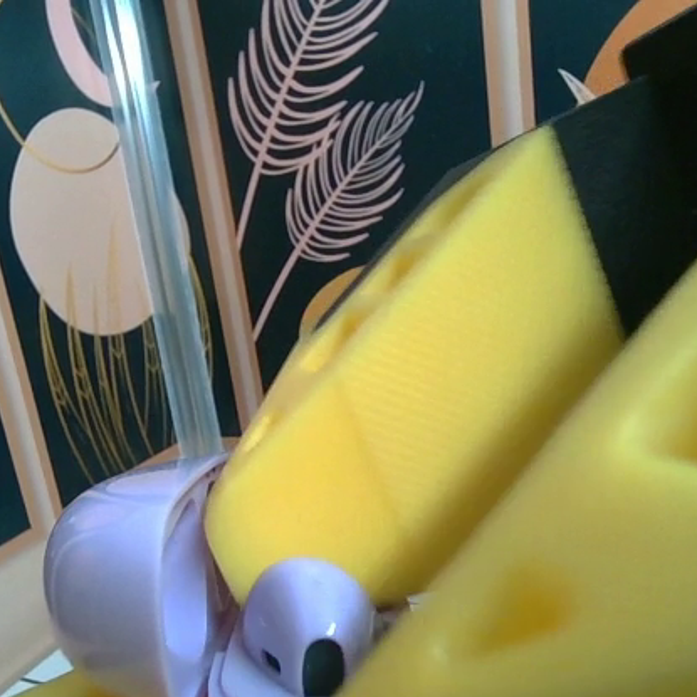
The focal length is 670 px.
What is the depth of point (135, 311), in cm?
81.4
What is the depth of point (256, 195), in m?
0.776
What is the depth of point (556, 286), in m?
0.084
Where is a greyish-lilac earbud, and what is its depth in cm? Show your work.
Pixel: (309, 613)
Endpoints: (266, 670), (349, 576)
Apparent span = sqrt((349 - 266)^2 + (670 - 576)^2) = 125 px
Real span ≈ 1.3 cm
Distance = focal length * real span / apparent span = 670 * 1.3 / 125 = 7.0 cm
